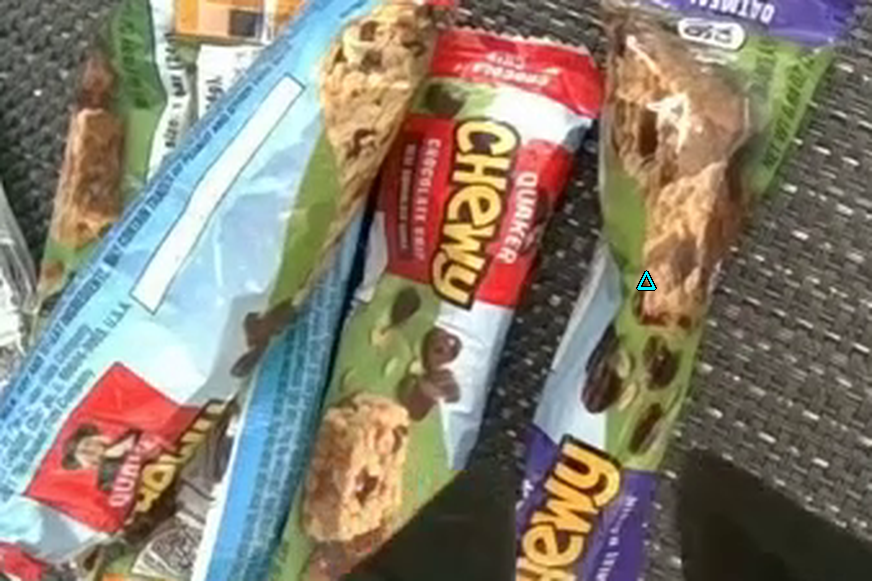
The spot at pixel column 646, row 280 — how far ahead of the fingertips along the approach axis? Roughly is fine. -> 3 cm
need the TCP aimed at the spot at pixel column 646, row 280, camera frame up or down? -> Up
